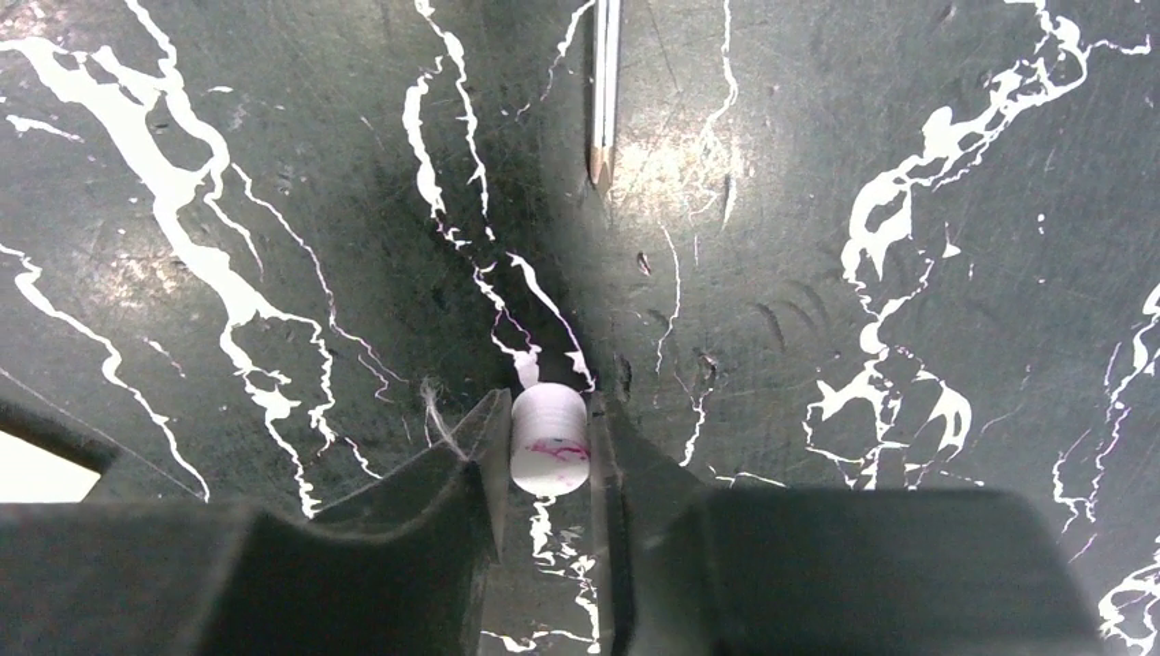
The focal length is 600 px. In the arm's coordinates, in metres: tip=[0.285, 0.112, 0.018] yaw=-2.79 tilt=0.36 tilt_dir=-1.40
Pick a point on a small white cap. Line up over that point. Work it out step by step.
Small white cap: at (549, 413)
Spot straight below the gripper: (549, 404)
Offset right in the picture ~ -0.001 m
Offset up in the picture ~ 0.001 m
Picture right, in the arm's axes = (cos(yaw), sin(yaw)) = (cos(-2.79), sin(-2.79)) = (-0.939, -0.344)
Picture up, in the arm's axes = (-sin(yaw), cos(yaw)) = (0.344, -0.939)
Move = offset right * picture right + offset up * picture up = -0.001 * (-0.939, -0.344) + 0.001 * (0.344, -0.939) = (0.001, -0.001) m
Target = tip + move = (0.285, 0.112) + (0.001, -0.001) = (0.286, 0.111) m
Length of the move = sqrt(0.001**2 + (-0.001)**2) = 0.001 m
Lined up before moving (within 0.02 m)? 0.001 < 0.02, so yes
